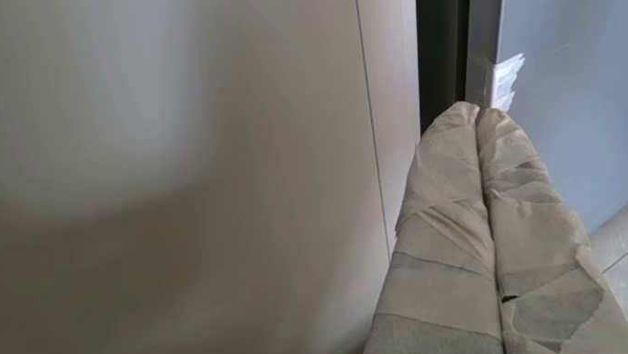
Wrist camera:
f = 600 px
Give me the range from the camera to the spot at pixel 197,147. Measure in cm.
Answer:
In camera coordinates, the spot at pixel 197,147 has a depth of 55.9 centimetres.
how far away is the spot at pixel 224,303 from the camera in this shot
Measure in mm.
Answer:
Seen from the camera, the spot at pixel 224,303 lies at a depth of 754 millimetres.
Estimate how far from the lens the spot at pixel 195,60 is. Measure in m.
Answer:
The spot at pixel 195,60 sits 0.495 metres from the camera.
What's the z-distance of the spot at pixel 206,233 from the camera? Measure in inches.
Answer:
In camera coordinates, the spot at pixel 206,233 has a depth of 25.4 inches.
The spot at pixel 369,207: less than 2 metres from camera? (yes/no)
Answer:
yes
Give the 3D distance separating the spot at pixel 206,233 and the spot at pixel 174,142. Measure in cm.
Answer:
In the real scene, the spot at pixel 206,233 and the spot at pixel 174,142 are separated by 13.5 centimetres, point to point.
